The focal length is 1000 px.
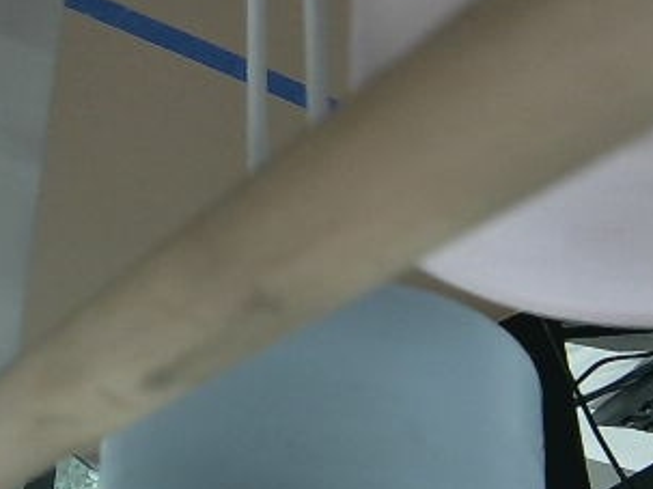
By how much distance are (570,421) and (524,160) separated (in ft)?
1.724

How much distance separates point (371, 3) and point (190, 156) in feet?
0.848

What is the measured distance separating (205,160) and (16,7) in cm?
18.1

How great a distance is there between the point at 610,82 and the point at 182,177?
1.064 feet

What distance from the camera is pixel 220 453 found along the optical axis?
0.341ft

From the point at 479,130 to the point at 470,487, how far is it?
5.8 centimetres

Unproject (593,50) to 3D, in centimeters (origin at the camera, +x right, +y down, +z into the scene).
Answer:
(1.5, -1.1, 5.7)

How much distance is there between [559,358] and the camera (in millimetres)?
575

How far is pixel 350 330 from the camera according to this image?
10.7 centimetres

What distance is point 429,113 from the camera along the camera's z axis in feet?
0.213

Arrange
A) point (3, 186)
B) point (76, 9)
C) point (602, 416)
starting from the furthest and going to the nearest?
point (602, 416)
point (76, 9)
point (3, 186)

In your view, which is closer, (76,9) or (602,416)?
(76,9)

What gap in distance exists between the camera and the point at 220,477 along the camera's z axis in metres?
0.103

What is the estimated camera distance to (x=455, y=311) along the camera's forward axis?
0.115 metres

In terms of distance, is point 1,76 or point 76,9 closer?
point 1,76

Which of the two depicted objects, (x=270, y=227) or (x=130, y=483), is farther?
(x=130, y=483)

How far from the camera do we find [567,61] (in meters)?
0.058

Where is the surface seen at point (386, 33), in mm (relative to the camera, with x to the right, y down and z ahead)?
(6, -22, 105)

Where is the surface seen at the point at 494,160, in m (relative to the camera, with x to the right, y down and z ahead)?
(0.010, -0.005, 0.064)

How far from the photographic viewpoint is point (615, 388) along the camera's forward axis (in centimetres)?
81.2

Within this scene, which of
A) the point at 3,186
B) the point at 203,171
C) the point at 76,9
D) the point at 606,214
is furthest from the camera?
the point at 203,171

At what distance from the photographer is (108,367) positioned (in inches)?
3.63
